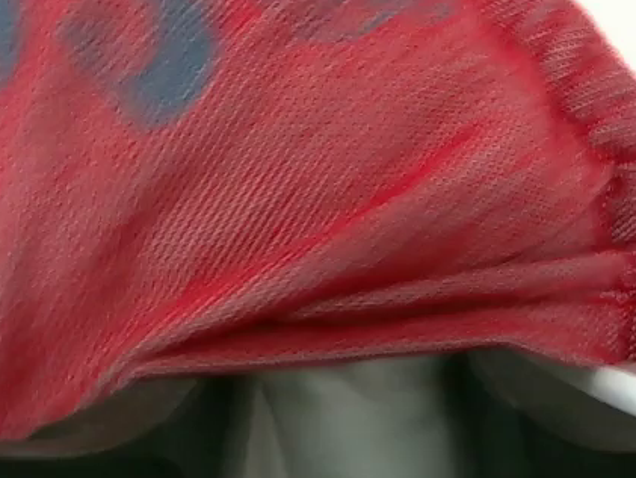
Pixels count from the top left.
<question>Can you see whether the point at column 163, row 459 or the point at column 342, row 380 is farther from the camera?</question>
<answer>point at column 342, row 380</answer>
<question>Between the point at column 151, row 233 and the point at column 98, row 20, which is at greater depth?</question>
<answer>point at column 98, row 20</answer>
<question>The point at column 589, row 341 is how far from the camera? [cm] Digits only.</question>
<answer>12.7</answer>
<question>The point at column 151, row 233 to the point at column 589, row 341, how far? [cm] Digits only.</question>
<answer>9.8</answer>
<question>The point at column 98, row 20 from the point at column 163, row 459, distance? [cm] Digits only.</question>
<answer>11.7</answer>
